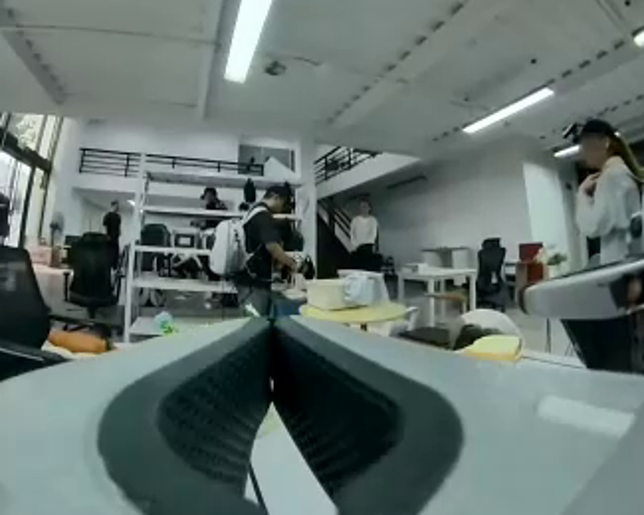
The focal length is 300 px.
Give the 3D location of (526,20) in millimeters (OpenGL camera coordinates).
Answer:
(1964, 1924, -1928)

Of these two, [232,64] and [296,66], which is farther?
[296,66]

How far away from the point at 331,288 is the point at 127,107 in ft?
11.352

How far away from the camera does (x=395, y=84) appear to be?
9.238 ft

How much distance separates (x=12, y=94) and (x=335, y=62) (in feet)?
13.390

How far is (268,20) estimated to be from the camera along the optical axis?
75.16 inches

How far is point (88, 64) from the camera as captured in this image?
2.057 metres

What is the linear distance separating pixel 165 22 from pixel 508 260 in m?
5.924

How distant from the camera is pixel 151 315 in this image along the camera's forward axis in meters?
3.220

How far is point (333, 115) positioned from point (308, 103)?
1.661 feet

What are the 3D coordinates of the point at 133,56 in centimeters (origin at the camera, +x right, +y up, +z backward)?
(-182.9, 189.5, -208.8)

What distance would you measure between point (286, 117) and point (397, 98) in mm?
1559

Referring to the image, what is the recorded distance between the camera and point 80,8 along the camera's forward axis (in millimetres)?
1329

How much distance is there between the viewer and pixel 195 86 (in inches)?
109.43

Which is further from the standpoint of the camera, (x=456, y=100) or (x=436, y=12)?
(x=456, y=100)

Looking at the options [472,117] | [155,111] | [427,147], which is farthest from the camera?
[427,147]

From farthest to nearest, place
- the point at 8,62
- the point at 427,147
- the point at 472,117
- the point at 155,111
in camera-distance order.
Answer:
the point at 427,147
the point at 472,117
the point at 155,111
the point at 8,62

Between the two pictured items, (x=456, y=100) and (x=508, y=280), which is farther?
(x=508, y=280)

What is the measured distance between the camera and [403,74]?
2.667 metres

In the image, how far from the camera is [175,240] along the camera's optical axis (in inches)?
119.69

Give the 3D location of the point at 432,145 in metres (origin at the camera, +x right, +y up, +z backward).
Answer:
(1.993, 1.851, -4.913)

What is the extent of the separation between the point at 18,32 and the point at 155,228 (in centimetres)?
246.6

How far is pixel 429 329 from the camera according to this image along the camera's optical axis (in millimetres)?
2452
